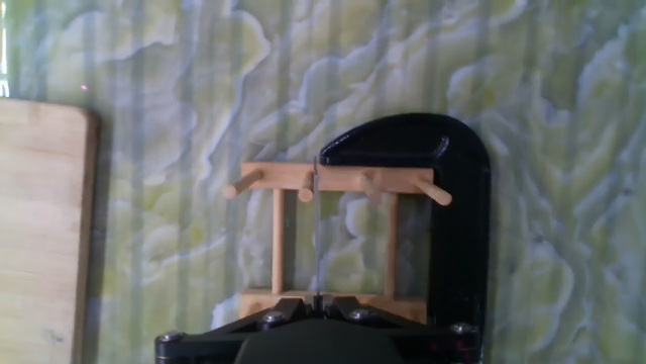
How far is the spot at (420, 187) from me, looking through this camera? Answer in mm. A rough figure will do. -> 335
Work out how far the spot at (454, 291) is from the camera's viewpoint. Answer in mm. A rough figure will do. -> 381
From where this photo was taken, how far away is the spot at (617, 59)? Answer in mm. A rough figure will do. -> 370
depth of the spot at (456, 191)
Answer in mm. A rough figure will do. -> 371
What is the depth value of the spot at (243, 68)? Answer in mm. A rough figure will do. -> 373
